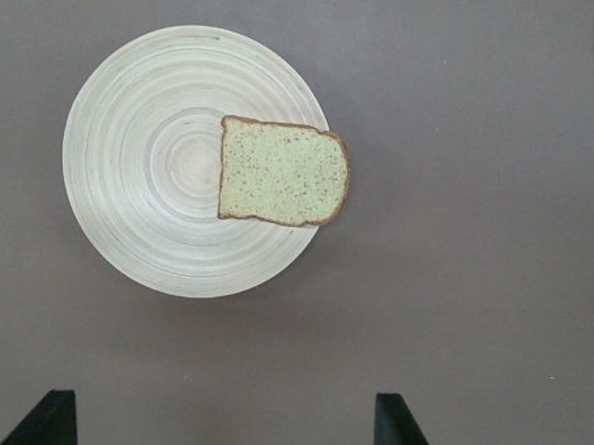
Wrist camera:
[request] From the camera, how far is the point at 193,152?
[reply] 572 millimeters
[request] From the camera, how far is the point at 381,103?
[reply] 577 millimeters
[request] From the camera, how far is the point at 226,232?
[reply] 586 millimeters
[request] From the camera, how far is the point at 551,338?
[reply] 642 millimeters
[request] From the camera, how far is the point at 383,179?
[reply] 595 millimeters
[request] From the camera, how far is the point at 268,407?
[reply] 646 millimeters
